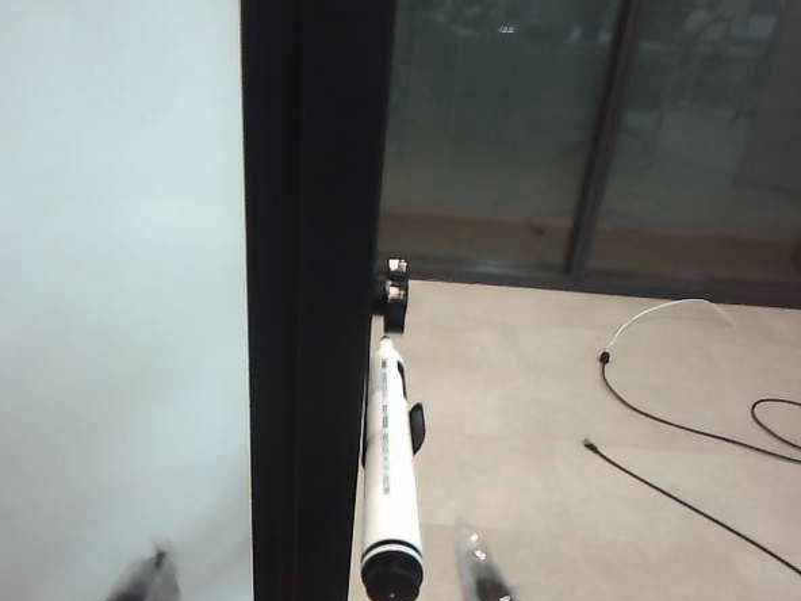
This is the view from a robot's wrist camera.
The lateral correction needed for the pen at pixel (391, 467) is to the right.
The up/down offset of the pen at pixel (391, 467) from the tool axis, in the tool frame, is 5 cm down.
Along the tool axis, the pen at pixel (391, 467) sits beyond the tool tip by 7 cm.
